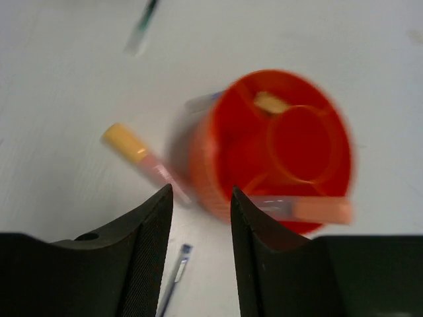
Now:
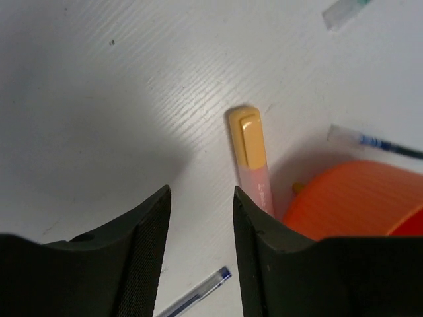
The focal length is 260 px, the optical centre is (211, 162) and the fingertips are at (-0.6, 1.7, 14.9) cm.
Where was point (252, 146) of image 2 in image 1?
[128, 144]
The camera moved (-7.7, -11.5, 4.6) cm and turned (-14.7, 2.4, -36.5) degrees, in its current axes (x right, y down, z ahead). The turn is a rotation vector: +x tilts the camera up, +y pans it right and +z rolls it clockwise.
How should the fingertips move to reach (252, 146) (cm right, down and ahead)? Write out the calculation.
Same point in image 1: (128, 144)
Lens distortion: small
With the camera's turn undone = (128, 144) rotated by (14.7, -2.4, 36.5) degrees = (161, 23)
Shift in y = 23 - 146 = -123 px
Pixels from centre = 23 - 162 = -139 px
Depth = (focal length * move down - pixels from centre * move ahead) / shift = (260 * (-11.5) - (-139) * 4.6) / (-123) = (-2990 - (-639.4)) / (-123) = -2350.6 / (-123) = 19.1 cm
Right of the camera = (x - centre x) * depth / focal length = (252 - 211) * 19.1 / 260 = 3.0 cm
Down from the camera = (y - centre y) * depth / focal length = (146 - 162) * 19.1 / 260 = -1.2 cm
Offset = (right, down, depth) - fingertips = (3.0, -1.2, 19.1) - (-0.6, 1.7, 14.9) = (3.6, -2.9, 4.2) cm
Between the fingers? no
